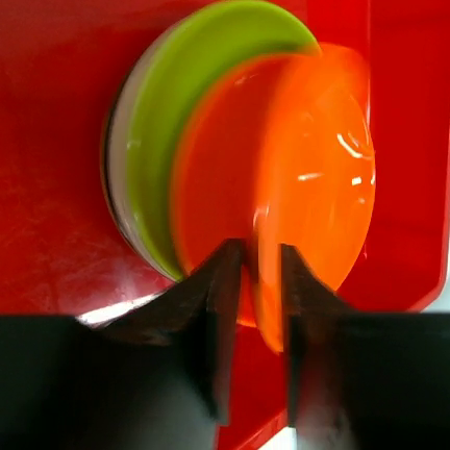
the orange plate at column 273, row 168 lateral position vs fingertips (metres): right 0.005
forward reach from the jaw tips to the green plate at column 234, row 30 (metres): 0.086
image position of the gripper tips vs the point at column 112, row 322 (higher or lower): higher
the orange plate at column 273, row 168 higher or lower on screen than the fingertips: higher
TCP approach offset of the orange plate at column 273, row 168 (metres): 0.021
